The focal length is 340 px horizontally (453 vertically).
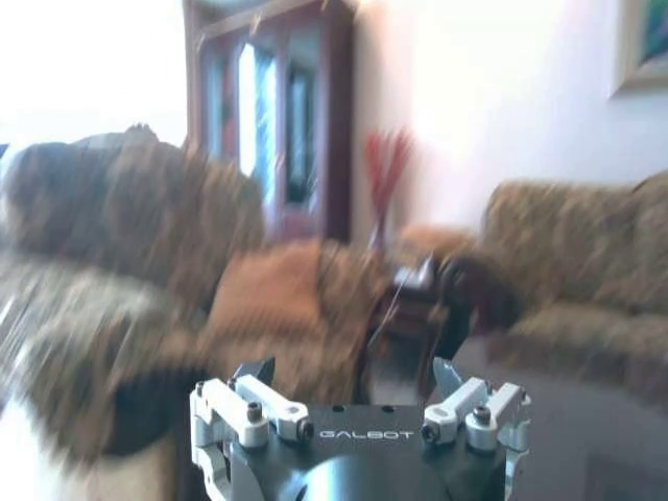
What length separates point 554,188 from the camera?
200.6 centimetres

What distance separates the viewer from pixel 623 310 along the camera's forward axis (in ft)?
5.79

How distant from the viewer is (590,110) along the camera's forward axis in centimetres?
211.4

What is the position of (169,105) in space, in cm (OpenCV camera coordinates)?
(-164.9, -107.9, 332.0)

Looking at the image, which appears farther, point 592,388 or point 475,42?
point 475,42

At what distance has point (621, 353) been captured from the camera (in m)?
1.03

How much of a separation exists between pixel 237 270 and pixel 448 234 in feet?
4.68

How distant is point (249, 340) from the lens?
3.744 ft

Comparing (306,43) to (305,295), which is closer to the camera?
(305,295)

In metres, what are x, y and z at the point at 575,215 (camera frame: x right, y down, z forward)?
(1.363, -0.159, 1.928)

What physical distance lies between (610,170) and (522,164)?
1.591ft

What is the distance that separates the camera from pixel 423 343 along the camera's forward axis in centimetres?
189.0

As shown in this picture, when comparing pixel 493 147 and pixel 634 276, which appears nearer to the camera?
pixel 634 276

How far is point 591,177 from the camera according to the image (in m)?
2.12

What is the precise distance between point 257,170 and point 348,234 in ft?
2.93

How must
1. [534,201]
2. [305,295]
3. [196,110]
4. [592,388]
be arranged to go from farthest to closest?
[196,110] → [534,201] → [305,295] → [592,388]

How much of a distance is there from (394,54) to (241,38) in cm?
136.3

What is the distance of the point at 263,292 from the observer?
127.7 cm

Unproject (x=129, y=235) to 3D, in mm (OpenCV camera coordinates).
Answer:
(-707, -44, 1150)

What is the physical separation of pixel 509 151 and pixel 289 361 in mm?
2046

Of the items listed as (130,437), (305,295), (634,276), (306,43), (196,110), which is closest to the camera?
(130,437)

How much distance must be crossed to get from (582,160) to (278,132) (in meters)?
2.22

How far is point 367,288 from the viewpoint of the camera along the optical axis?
135.3cm
